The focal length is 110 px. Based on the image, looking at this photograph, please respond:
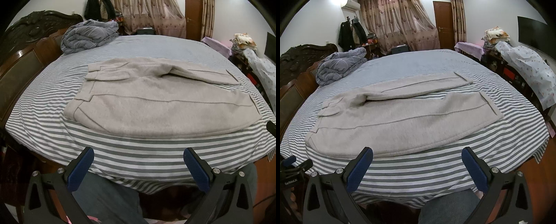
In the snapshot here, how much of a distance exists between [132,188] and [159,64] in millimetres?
402

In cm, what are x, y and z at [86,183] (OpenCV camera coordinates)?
(-11.9, 15.5, 18.7)

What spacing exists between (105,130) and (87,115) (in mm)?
69

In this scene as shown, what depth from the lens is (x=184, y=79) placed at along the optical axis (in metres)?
0.356

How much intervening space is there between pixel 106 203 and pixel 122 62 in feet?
1.657

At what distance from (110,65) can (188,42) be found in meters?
1.078

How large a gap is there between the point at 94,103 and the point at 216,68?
692 millimetres

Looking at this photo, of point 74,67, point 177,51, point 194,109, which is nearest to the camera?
point 194,109

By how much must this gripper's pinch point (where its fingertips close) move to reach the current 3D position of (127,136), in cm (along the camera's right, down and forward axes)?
(-2.5, 1.3, 11.4)

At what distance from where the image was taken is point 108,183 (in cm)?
20.9

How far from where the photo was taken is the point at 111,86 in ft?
1.101

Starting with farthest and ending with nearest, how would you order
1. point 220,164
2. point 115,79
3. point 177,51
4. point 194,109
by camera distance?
point 177,51 > point 115,79 > point 194,109 > point 220,164

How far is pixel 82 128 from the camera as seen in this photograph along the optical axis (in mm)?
258

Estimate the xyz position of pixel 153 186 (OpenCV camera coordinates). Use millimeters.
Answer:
(41, 186, 235)

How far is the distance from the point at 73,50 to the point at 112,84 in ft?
3.035

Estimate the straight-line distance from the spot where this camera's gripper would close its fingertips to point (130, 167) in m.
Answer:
0.113

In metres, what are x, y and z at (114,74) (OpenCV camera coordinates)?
(-0.090, -0.157, 0.369)

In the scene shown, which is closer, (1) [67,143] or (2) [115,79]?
(1) [67,143]

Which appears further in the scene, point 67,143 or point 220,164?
point 67,143

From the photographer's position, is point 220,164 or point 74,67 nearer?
point 220,164

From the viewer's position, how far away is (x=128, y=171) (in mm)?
209

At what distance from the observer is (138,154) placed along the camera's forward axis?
226mm

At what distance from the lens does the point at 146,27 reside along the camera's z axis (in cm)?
236.0

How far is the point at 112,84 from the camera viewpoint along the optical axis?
13.44 inches

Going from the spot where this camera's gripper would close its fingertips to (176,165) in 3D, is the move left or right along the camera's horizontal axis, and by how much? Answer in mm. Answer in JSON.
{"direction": "right", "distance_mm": 85}

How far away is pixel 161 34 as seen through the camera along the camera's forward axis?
253.9 centimetres

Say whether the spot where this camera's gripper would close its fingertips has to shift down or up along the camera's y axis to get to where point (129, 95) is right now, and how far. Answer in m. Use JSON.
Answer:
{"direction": "up", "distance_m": 0.098}
